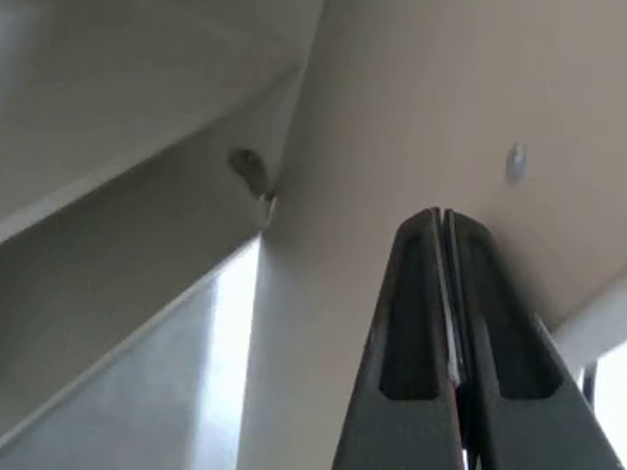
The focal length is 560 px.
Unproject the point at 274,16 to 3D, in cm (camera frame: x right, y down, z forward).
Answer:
(-3.2, -19.0, 50.1)

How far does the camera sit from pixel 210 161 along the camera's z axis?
2.127 ft

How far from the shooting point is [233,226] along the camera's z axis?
2.230ft

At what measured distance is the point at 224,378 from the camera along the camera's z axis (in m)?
0.678

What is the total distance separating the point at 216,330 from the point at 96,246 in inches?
6.78

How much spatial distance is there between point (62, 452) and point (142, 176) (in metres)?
0.299

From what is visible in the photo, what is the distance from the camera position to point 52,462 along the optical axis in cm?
58.2

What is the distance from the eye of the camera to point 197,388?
0.663m

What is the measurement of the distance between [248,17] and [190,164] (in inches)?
8.16

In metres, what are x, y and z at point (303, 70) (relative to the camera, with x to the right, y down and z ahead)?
(-0.007, -0.148, 0.515)

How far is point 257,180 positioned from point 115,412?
29.1 cm

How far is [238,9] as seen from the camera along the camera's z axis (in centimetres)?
51.3

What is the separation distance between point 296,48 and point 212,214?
0.790ft

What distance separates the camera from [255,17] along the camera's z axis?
0.512 metres

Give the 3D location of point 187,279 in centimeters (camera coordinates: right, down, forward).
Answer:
(-13.5, 5.0, 63.8)

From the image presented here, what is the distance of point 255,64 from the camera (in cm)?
50.0

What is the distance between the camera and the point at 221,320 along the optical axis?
71.1cm
